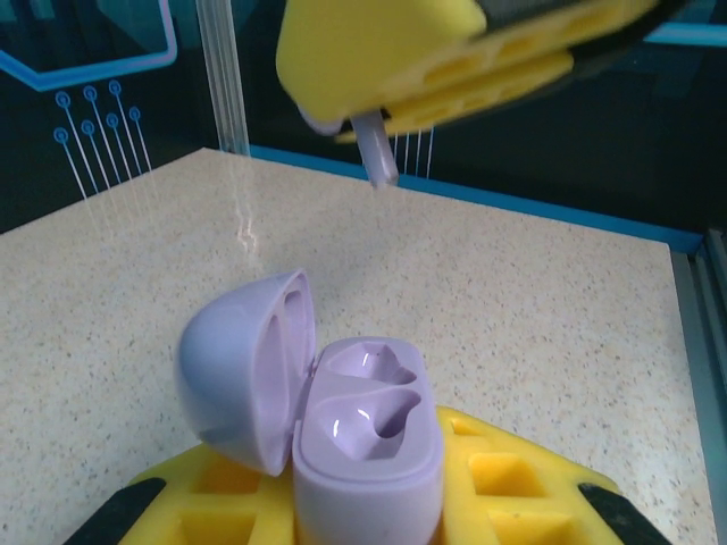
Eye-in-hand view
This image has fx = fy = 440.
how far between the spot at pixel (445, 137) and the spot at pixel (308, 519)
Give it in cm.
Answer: approximately 63.3 cm
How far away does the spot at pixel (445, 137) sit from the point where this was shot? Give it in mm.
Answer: approximately 632 mm
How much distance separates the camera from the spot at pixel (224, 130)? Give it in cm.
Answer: approximately 77.2 cm
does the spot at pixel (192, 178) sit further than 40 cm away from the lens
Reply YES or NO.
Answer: YES
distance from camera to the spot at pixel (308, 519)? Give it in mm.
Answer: approximately 53 mm
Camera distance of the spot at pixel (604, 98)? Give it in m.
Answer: approximately 0.520 m
